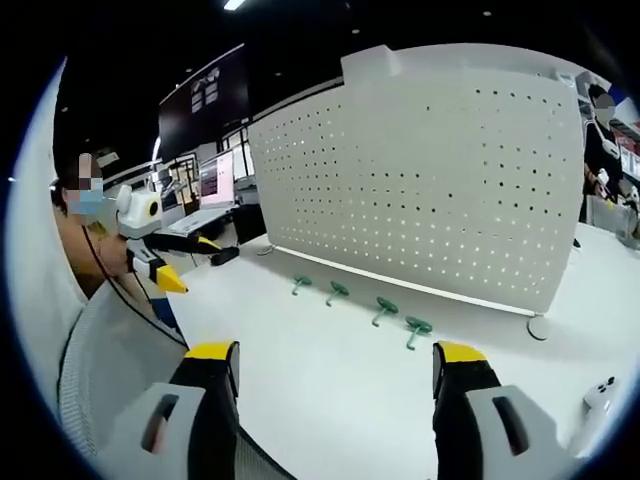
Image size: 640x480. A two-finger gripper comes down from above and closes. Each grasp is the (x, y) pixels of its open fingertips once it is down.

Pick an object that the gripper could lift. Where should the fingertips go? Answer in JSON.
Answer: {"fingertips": [[372, 314], [397, 303]]}

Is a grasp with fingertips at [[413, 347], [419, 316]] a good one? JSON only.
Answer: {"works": true}

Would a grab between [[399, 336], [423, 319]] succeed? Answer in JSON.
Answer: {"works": true}

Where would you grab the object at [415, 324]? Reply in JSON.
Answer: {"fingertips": [[403, 337], [432, 323]]}

